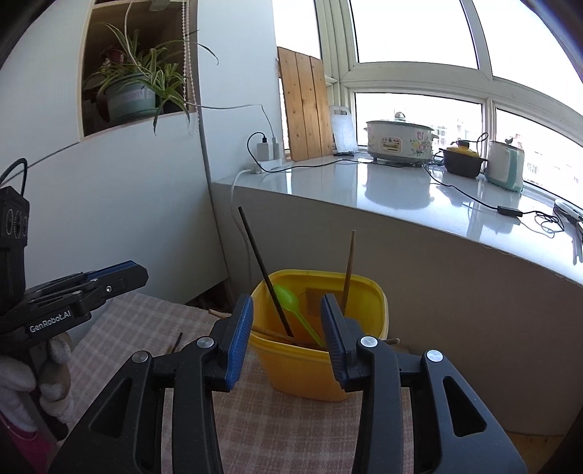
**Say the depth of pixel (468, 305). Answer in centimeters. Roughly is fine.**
It's about 23 cm away.

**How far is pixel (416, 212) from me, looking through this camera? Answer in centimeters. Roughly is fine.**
About 29 cm.

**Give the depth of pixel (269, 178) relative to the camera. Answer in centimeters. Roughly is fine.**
Close to 52 cm.

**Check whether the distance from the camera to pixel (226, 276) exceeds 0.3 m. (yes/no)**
yes

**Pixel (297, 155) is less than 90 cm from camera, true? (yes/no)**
yes

